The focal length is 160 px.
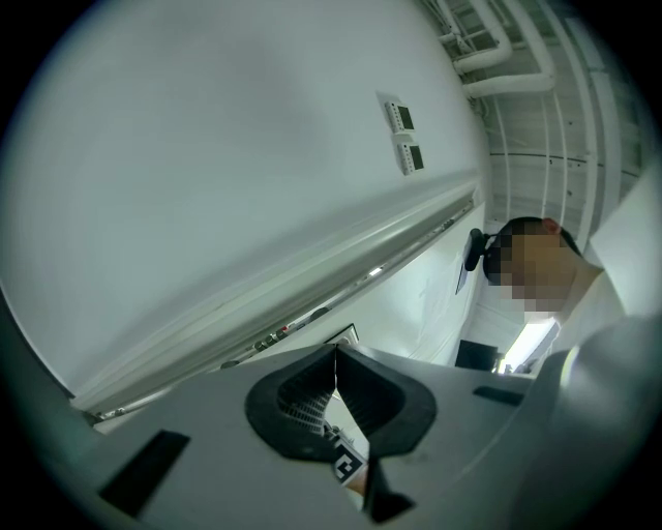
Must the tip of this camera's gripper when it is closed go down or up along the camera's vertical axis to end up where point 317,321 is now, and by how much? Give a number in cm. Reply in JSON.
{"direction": "down", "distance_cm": 5.3}

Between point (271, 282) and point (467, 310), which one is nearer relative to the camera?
point (271, 282)

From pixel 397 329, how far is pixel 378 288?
0.226m

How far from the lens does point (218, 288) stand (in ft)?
0.761

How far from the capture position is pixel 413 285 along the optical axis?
42.0cm

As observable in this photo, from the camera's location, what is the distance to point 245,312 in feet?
0.830

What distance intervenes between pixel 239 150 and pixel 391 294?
0.433 m

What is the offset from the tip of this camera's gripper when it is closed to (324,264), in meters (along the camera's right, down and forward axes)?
(-0.026, -0.057, 0.189)

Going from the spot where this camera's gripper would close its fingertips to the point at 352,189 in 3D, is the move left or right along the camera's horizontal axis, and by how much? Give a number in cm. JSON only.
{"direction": "right", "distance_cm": 3.0}

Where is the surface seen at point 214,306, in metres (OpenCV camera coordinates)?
(-0.209, 0.071, 0.231)

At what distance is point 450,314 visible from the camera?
28.45 inches

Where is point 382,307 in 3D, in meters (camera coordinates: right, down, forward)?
(0.123, 0.105, 0.378)

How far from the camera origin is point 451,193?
0.446 meters

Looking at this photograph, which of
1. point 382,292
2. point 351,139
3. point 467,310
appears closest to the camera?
point 351,139

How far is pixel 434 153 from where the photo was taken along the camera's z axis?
0.386 m

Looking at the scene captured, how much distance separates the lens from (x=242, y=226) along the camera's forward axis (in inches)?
9.01

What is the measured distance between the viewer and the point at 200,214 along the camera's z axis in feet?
0.634

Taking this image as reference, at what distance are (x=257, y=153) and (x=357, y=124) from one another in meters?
0.221

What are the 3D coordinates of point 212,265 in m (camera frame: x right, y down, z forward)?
(-0.200, -0.001, 0.221)

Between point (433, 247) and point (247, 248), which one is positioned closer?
point (247, 248)

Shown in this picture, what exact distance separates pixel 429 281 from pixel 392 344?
247 millimetres

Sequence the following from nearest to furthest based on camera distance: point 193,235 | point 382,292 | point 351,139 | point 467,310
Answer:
point 193,235 → point 351,139 → point 382,292 → point 467,310

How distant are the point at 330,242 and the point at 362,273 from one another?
0.332 ft

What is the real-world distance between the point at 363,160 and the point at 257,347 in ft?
1.429

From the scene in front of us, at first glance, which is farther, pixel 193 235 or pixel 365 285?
pixel 365 285

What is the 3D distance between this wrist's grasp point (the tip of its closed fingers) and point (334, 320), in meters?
0.203

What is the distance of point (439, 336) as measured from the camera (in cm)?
74.5
